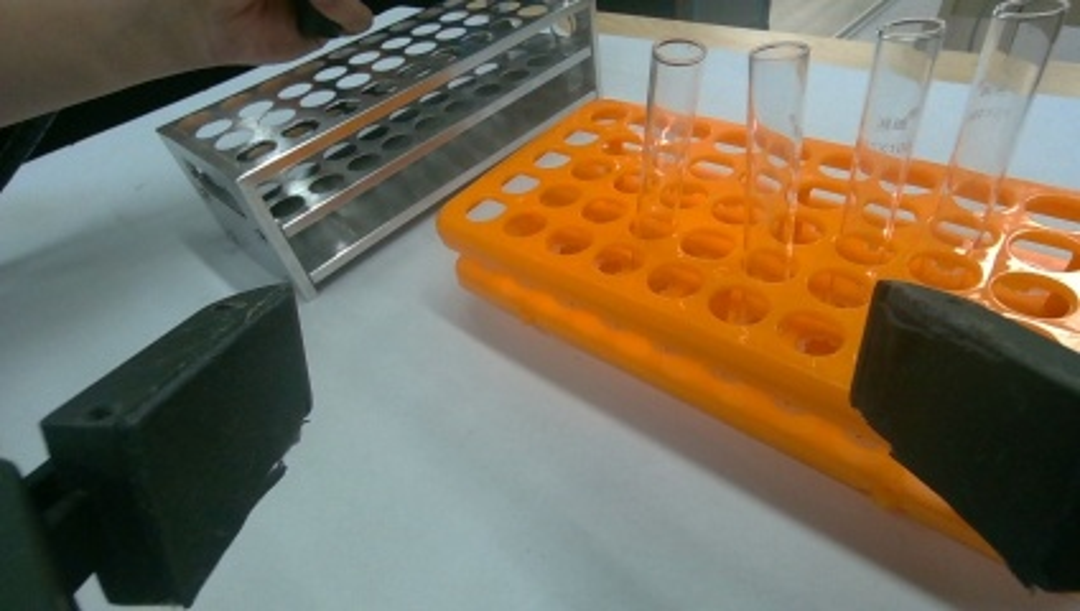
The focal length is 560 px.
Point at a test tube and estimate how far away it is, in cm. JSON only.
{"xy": [780, 57], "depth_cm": 14.3}
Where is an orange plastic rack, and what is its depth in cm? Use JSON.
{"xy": [739, 342], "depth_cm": 16.2}
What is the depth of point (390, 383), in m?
0.236
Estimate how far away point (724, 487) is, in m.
0.182
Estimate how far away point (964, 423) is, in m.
0.069
